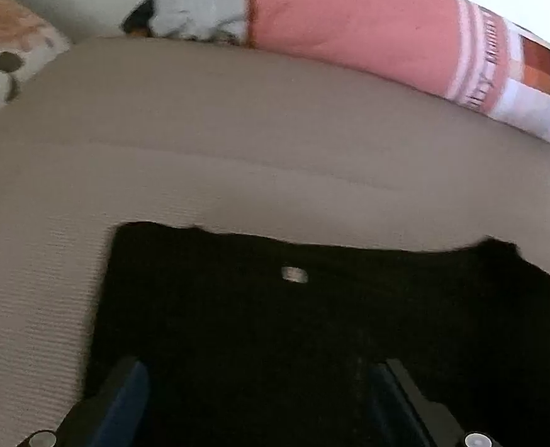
Prompt: Which is closer to where the photo was taken from, the spot at pixel column 365, row 332 or the spot at pixel column 103, row 13?
Response: spot at pixel column 365, row 332

Prompt: Check which of the spot at pixel column 347, row 208 and the spot at pixel column 90, row 32 is farther from the camera.
Response: spot at pixel column 90, row 32

Prompt: How much distance lies between the spot at pixel column 454, row 217 and the spot at pixel column 185, row 158, point to point? In millimeters, please. Leave out the unit.
Response: 248

Prompt: i need the depth for the spot at pixel column 185, row 158
In millimeters, please. Leave out the unit.
Response: 322

Prompt: what depth is the spot at pixel column 454, row 217 at
In millimeters, please. Leave out the unit.
Response: 333

Prompt: What's the distance from my viewpoint to the spot at pixel column 194, row 316? In millimeters, please. Leave out the unit.
Response: 182

Prompt: Based on this photo, what's the distance between the spot at pixel column 103, row 13 and the spot at pixel column 365, row 332? In millimeters, please. Leave out the unit.
Response: 635

